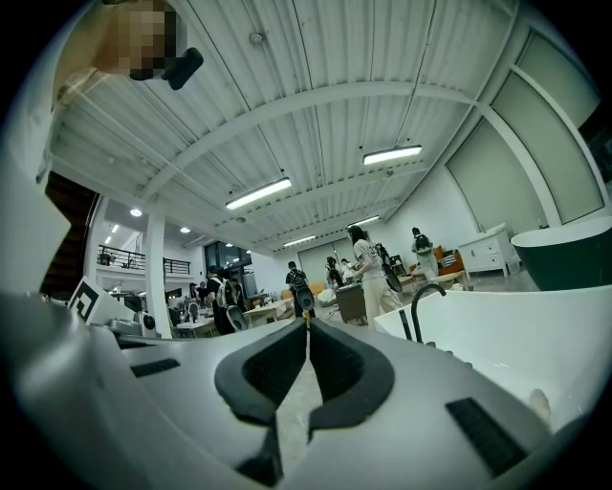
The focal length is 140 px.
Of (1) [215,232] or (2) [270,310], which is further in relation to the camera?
(1) [215,232]

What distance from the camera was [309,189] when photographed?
3.00 meters

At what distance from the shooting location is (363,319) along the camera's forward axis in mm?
2651

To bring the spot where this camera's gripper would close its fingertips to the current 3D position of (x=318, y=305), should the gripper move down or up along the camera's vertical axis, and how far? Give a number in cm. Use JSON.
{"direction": "down", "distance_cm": 225.6}

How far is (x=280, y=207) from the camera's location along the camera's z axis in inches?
122.33

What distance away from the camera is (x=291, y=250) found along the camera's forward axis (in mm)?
5253

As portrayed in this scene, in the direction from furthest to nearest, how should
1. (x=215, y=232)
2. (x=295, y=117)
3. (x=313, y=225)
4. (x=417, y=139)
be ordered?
(x=313, y=225), (x=215, y=232), (x=417, y=139), (x=295, y=117)

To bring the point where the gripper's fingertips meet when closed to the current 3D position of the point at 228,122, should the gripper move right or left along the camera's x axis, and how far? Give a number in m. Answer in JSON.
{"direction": "left", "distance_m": 0.910}

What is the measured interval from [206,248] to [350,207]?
239.82 inches

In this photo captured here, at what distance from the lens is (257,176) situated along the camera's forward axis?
2.25 metres

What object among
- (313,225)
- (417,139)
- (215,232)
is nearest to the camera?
(417,139)

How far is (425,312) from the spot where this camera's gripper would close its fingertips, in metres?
1.50

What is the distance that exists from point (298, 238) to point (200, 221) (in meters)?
3.02

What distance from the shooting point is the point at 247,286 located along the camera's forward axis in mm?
5315

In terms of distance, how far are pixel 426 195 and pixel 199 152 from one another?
515.2 cm

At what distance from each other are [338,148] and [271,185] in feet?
4.19

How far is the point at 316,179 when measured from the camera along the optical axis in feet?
9.06

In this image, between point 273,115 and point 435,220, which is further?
point 435,220

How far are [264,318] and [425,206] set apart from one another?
237.77 inches

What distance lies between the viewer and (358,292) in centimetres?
241.3

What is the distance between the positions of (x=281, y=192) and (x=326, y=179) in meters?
0.98

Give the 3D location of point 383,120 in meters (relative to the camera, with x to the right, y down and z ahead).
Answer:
(1.152, -1.941, 1.630)

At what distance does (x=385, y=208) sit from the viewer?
180.26 inches

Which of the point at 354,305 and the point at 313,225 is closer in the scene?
the point at 354,305

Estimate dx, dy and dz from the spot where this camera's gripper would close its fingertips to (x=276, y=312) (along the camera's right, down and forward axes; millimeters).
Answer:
(-598, 1200, 2514)

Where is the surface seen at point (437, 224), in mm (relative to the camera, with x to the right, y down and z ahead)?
(3644, -651, 3261)

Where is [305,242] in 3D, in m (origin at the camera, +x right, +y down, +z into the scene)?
(-0.098, -0.175, 5.239)
